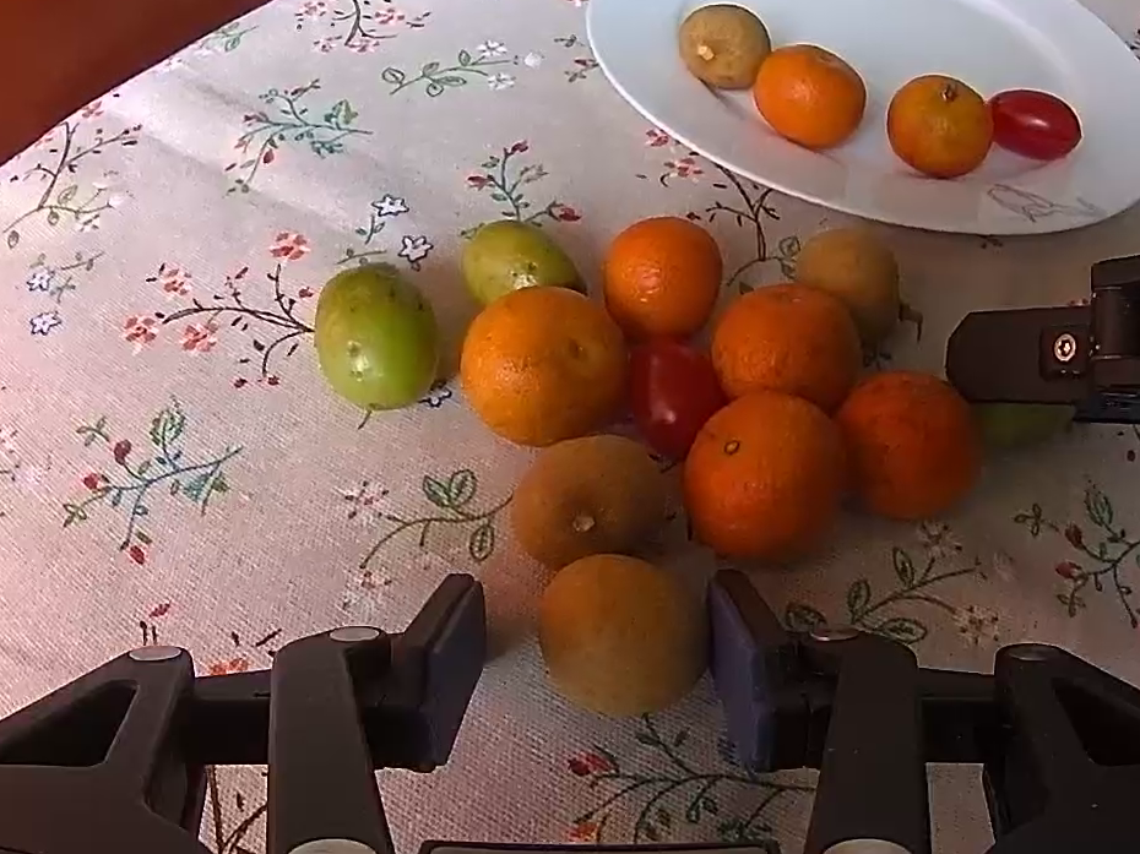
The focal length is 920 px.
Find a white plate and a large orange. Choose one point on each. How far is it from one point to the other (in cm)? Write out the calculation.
White plate: pixel (904, 0), depth ~ 32.1 cm
Large orange: pixel (542, 371), depth ~ 17.9 cm
Offset in the image plane ~ 19.4 cm
Depth offset = 32.1 - 17.9 = 14.2 cm
Distance = sqrt(offset in the image plane**2 + depth offset**2) = sqrt(19.4**2 + 14.2**2) = 24.0 cm
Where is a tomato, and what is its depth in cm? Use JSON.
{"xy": [672, 382], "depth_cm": 18.9}
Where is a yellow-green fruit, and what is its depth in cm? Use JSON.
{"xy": [624, 642], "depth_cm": 14.1}
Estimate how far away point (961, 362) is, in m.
0.183
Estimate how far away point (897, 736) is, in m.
0.079
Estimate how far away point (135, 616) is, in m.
0.162
